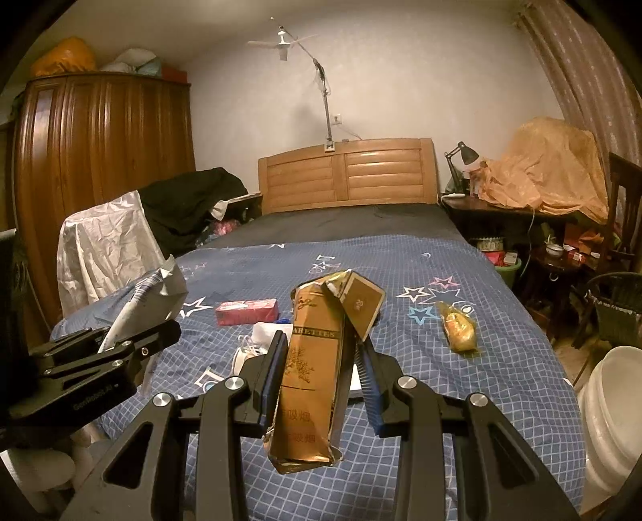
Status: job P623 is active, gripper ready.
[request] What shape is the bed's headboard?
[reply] It is a wide wooden panel with a gently curved top edge.
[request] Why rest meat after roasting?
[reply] Resting helps the meat keep its juices when it is cut.
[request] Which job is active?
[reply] Job P623
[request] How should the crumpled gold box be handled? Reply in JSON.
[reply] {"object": "crumpled gold box", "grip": "gentle", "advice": "Hold it by the sides and avoid squeezing, as it is already dented."}
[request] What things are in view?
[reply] A bed with a blue cover, a crumpled gold box, a wooden wardrobe, a desk lamp, a chair, a curtain and a white bucket are in view.
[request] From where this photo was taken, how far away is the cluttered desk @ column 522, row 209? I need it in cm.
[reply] ~95.2 cm
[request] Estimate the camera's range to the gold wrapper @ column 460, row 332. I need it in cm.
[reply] ~31.6 cm
